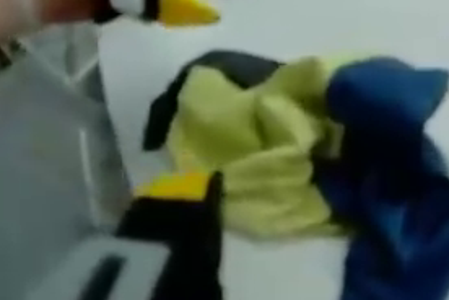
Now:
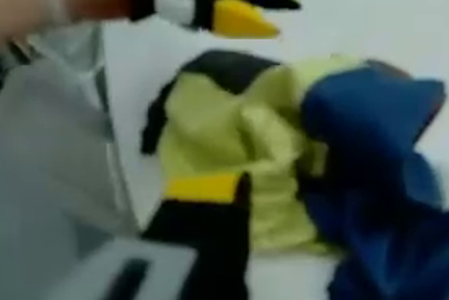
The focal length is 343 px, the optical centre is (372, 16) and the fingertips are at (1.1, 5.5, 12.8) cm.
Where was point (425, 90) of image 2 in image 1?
[436, 77]
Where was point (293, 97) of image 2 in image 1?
[316, 84]
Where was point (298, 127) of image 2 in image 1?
[317, 114]
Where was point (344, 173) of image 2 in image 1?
[360, 154]
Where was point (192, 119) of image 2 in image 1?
[206, 111]
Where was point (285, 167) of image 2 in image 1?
[304, 150]
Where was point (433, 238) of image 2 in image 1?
[441, 211]
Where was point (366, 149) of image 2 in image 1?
[386, 128]
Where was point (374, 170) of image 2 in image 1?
[392, 147]
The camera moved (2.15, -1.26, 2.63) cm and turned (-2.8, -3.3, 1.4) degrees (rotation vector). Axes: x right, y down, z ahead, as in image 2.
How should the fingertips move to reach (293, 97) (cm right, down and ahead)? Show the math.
Match in image 1: (316, 84)
Lens distortion: small
With the camera's turn undone = (316, 84) rotated by (2.8, 3.3, -1.4) degrees = (338, 67)
Parallax in x = 338 - 293 = 45 px
Pixels from centre = 338 - 372 = -34 px
Depth = (focal length × move right - pixels from centre × move ahead) / parallax = (343 × 2.15 - (-34) × 2.63) / 45 = (737.45 - (-89.42)) / 45 = 826.87 / 45 = 18.4 cm
Right of the camera ≈ -4.4 cm
Down from the camera ≈ 4.5 cm
Offset = (right, down, depth) - fingertips = (-4.4, 4.5, 18.4) - (1.1, 5.5, 12.8) = (-5.5, -1.0, 5.6) cm
Between the fingers? no
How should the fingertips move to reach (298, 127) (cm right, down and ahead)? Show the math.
Match in image 1: (317, 114)
Lens distortion: small
With the camera's turn undone = (317, 114) rotated by (2.8, 3.3, -1.4) degrees = (340, 97)
Parallax in x = 340 - 298 = 42 px
Pixels from centre = 340 - 372 = -32 px
Depth = (focal length × move right - pixels from centre × move ahead) / parallax = (343 × 2.15 - (-32) × 2.63) / 42 = (737.45 - (-84.16)) / 42 = 821.61 / 42 = 19.6 cm
Right of the camera ≈ -4.4 cm
Down from the camera ≈ 6.7 cm
Offset = (right, down, depth) - fingertips = (-4.4, 6.7, 19.6) - (1.1, 5.5, 12.8) = (-5.5, 1.2, 6.8) cm
Between the fingers? no
